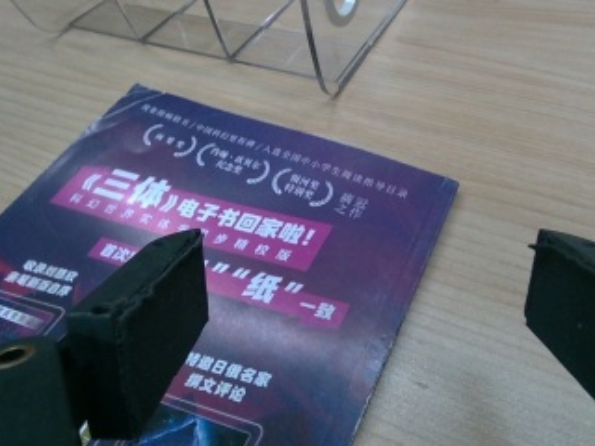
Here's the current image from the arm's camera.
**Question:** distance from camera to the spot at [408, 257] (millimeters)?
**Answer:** It's about 151 millimeters away.

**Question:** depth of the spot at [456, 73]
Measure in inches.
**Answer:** Roughly 8.6 inches.

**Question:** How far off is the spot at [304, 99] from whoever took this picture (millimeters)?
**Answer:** It's 227 millimeters away.

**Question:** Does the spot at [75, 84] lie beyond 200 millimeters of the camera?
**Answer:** yep

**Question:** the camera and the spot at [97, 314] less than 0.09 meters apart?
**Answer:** yep

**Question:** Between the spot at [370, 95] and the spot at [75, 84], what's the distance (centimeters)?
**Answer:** Roughly 19.7 centimeters in a straight line.

